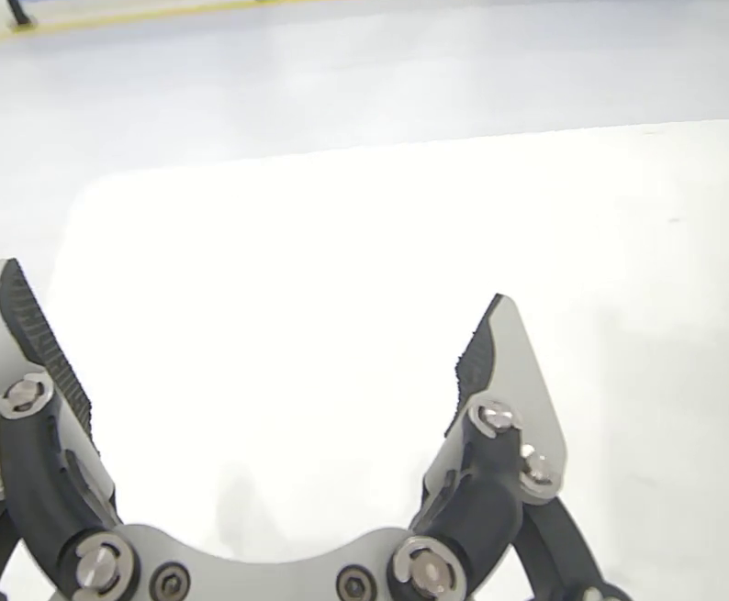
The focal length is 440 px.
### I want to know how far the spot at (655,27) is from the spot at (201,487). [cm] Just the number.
316.3

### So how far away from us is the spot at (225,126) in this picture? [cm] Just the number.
164.6

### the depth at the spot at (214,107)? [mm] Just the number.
1714

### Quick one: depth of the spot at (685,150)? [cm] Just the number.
53.2

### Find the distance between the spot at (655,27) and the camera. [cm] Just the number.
249.5

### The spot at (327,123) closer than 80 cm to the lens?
No

